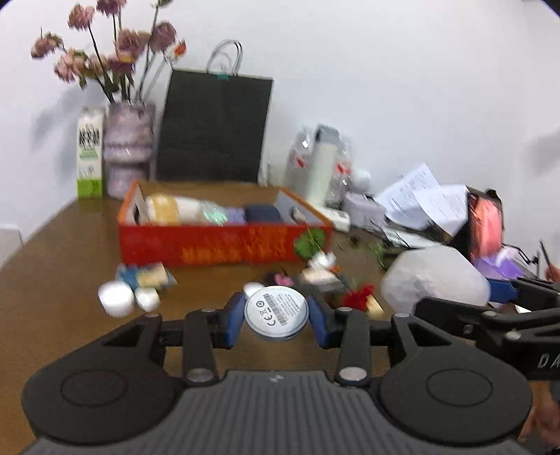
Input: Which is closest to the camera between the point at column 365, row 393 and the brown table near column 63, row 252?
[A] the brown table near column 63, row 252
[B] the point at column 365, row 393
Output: B
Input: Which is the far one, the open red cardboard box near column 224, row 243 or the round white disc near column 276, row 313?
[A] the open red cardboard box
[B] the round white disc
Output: A
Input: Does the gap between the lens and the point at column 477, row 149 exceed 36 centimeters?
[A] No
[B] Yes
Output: B
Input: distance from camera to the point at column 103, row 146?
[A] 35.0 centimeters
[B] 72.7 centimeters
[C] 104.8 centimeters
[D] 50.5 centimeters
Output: D
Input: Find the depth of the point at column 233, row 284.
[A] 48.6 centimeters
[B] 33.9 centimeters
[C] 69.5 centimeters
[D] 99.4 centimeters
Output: B
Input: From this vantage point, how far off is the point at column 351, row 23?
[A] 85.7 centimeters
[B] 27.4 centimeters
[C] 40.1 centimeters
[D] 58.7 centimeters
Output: D
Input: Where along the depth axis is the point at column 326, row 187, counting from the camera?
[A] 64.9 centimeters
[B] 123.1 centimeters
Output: A
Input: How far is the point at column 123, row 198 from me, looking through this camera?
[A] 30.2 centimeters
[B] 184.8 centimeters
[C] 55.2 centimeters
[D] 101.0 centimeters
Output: C
